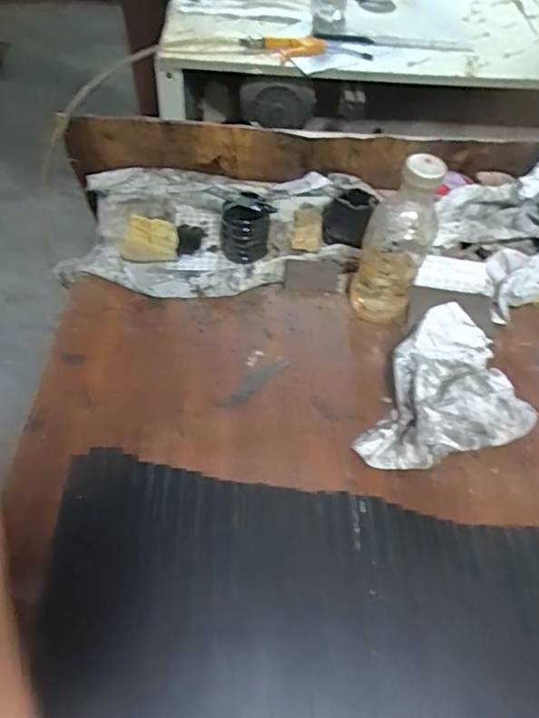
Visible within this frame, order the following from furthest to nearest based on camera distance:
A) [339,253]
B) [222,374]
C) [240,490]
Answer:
[339,253]
[222,374]
[240,490]

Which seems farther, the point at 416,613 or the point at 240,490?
the point at 240,490

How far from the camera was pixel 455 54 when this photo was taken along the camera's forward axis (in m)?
1.115

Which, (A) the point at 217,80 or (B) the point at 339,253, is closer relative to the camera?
(B) the point at 339,253

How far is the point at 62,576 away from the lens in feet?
1.607

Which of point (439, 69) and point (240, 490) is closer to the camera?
point (240, 490)

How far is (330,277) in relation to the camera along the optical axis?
0.739 meters

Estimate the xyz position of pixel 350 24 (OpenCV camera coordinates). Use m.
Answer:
(0.177, -0.728, 1.235)

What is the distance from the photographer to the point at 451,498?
22.65 inches

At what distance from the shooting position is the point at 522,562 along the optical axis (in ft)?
1.601

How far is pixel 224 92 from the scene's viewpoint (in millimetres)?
1216

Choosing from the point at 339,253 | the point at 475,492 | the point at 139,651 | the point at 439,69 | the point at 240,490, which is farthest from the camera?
the point at 439,69

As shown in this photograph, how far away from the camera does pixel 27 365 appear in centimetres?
178.3

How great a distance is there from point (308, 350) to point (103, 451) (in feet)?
0.891

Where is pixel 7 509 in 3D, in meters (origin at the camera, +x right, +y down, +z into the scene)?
(-0.252, 0.145, 0.545)

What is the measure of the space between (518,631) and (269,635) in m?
0.199

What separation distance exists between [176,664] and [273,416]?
260 millimetres

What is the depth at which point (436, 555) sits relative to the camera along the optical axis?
491mm

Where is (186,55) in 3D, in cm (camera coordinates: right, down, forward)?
(-15.9, -58.2, 108.6)

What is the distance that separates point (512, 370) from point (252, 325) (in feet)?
1.033

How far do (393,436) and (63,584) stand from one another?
34.1 centimetres

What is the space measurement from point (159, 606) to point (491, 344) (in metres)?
0.465

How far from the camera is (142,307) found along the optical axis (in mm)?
702
